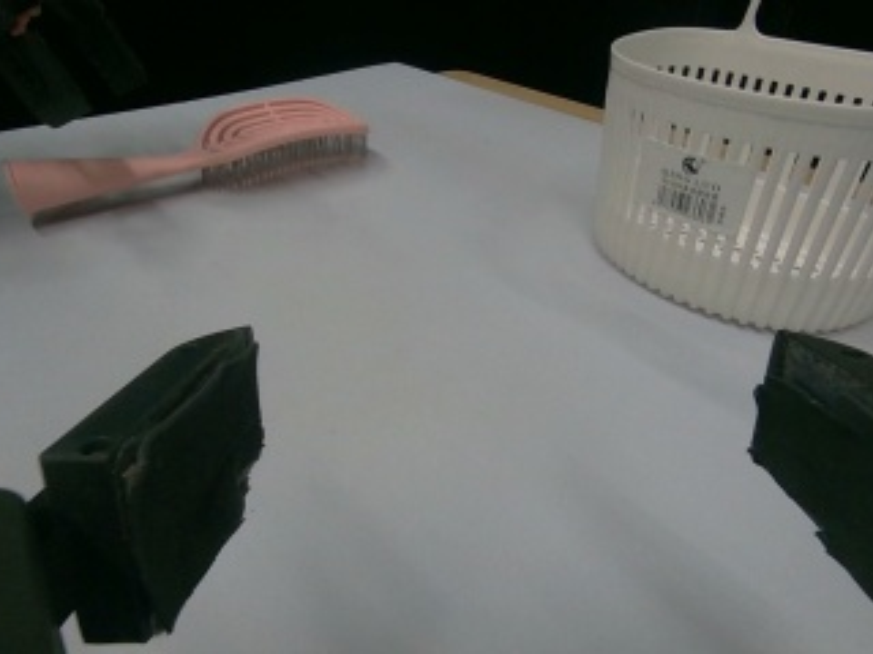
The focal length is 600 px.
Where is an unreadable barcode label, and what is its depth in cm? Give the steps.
Location: (694, 186)
Opposite edges: (640, 170), (747, 205)
Size in pixels = √((747 − 640)² + (205 − 170)²) = 113 px
True size ≈ 4.7 cm
Depth = focal length × true size ÷ size in pixels = 600 × 4.7 ÷ 113 = 25.0 cm
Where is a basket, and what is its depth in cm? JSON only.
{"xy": [789, 153], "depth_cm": 21.9}
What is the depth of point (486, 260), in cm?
31.8
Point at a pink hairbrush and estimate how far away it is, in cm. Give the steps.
Location: (265, 140)
Opposite edges: (18, 199), (355, 118)
Size in pixels = √((355 − 18)² + (199 − 118)²) = 347 px
True size ≈ 20.8 cm
Depth = focal length × true size ÷ size in pixels = 600 × 20.8 ÷ 347 = 36.0 cm
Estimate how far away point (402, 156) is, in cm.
44.1
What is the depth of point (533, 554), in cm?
17.6
